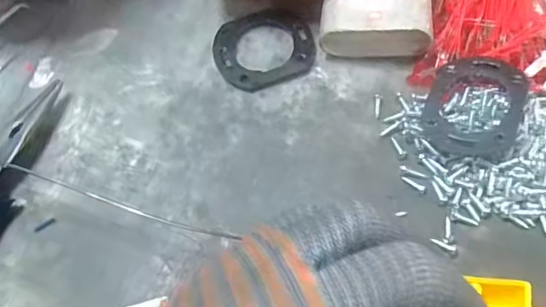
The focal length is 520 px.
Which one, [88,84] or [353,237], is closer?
[353,237]

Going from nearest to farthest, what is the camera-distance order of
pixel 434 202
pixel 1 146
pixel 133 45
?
pixel 434 202
pixel 1 146
pixel 133 45

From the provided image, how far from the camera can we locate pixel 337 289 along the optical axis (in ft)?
0.421

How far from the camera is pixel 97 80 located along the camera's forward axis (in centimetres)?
32.0

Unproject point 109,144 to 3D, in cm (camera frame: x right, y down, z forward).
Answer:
(-8.9, -0.5, 30.2)

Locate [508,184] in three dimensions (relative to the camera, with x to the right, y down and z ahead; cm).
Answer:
(11.9, 1.6, 25.0)

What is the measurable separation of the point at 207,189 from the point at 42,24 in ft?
0.512

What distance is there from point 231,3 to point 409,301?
0.254 m

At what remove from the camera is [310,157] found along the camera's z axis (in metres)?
0.281

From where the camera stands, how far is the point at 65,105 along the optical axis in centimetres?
31.2

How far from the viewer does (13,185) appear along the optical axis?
0.293m

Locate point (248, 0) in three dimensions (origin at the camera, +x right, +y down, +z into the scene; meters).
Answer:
(-0.014, -0.098, 0.336)

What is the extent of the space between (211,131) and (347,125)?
7.6 cm

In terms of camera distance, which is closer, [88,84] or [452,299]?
[452,299]

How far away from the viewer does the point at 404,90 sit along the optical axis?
0.289 metres

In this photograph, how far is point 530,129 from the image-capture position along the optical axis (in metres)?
0.252

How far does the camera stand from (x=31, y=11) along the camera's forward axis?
34.1cm

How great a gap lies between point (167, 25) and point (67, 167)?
10.3 centimetres

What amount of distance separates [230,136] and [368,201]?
0.085 metres

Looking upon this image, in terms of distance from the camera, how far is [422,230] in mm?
258

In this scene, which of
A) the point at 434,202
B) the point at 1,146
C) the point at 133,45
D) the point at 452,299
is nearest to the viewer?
the point at 452,299

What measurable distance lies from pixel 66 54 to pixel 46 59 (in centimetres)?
1.2

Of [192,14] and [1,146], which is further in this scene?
[192,14]
